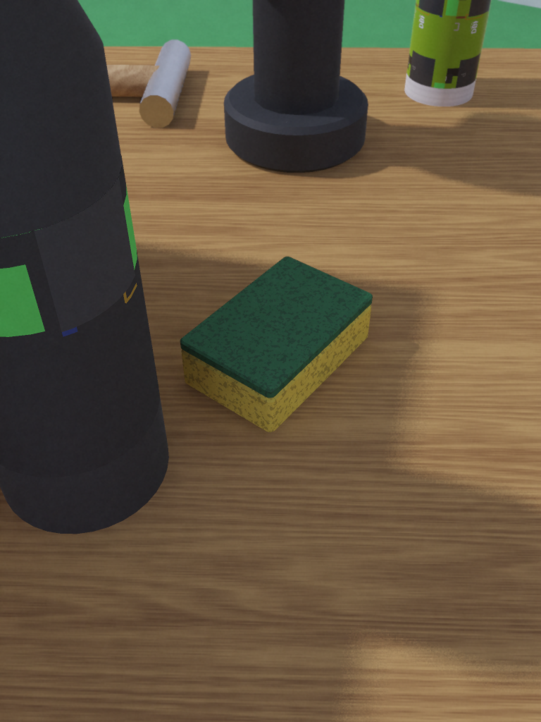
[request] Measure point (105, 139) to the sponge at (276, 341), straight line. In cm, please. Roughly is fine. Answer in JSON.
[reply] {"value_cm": 15}
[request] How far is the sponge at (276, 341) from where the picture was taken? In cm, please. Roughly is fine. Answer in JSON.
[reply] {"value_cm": 35}
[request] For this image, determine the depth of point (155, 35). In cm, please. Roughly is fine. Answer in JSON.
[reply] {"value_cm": 257}
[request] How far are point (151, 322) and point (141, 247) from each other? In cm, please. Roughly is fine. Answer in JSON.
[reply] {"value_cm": 7}
